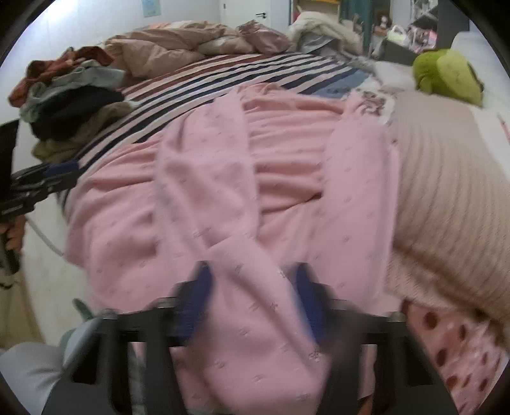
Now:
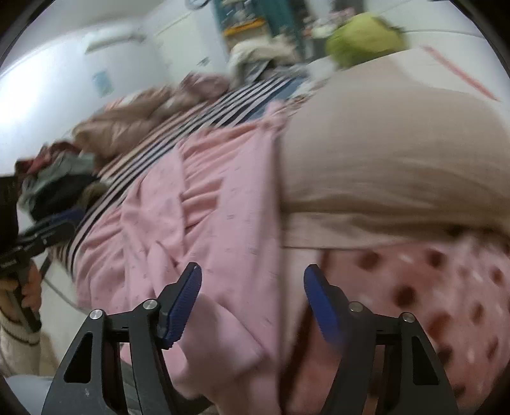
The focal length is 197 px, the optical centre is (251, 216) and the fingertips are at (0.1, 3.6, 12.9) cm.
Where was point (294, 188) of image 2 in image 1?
[406, 228]
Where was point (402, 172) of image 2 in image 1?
[485, 264]
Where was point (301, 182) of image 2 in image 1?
[416, 227]
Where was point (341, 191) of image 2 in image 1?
[443, 256]
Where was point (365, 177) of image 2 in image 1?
[464, 254]
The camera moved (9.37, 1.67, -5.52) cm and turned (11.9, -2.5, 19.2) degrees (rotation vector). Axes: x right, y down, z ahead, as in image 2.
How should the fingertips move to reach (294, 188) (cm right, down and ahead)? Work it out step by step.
Match in image 1: (406, 228)
Lens distortion: too large to triangulate
Depth by eye ~ 17.4 cm
Right of the camera = (x - centre x) * depth / focal length = (294 - 251) * 17.4 / 197 = 3.8 cm
Down from the camera = (y - centre y) * depth / focal length = (188 - 216) * 17.4 / 197 = -2.5 cm
Offset = (right, down, depth) - fingertips = (3.8, -2.5, 17.4) - (0.1, 3.6, 12.9) = (3.7, -6.1, 4.5) cm
Between the fingers? no
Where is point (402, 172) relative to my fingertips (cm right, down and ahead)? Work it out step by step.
Match in image 1: (485, 264)
Lens distortion: too large to triangulate
Depth by eye ~ 11.2 cm
Right of the camera ~ 11.2 cm
Down from the camera ~ -3.3 cm
Offset = (right, down, depth) - fingertips = (11.2, -3.3, 11.2) - (0.1, 3.6, 12.9) = (11.1, -6.9, -1.7) cm
Between the fingers? no
